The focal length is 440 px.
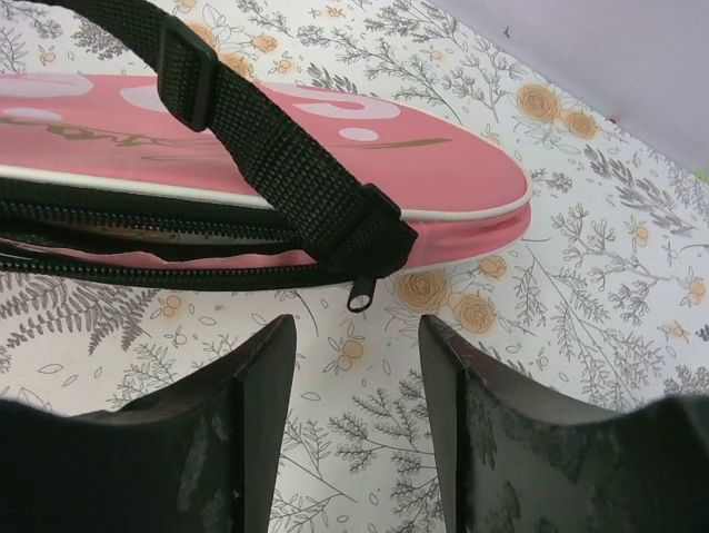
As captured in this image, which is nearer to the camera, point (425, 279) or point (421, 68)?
point (425, 279)

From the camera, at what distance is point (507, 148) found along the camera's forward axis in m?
0.351

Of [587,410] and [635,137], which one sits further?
[635,137]

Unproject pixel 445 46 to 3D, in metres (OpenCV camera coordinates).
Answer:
(0.079, -0.192, 0.379)

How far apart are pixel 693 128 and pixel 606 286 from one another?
166mm

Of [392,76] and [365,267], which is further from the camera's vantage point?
[392,76]

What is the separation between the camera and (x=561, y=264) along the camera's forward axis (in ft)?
1.053

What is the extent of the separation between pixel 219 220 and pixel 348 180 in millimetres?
37

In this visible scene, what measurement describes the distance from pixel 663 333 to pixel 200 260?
0.333 m

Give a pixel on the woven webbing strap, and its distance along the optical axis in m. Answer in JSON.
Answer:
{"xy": [300, 149], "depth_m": 0.110}

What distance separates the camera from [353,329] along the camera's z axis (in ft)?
0.930

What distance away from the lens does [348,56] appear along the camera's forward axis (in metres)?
0.360

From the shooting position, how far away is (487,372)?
92mm

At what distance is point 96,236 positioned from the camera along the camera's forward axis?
0.389 feet

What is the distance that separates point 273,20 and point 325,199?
1.041 feet

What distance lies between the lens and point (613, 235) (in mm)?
336

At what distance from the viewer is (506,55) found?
1.265ft

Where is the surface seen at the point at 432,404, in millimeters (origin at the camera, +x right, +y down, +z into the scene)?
(23, 40, 124)
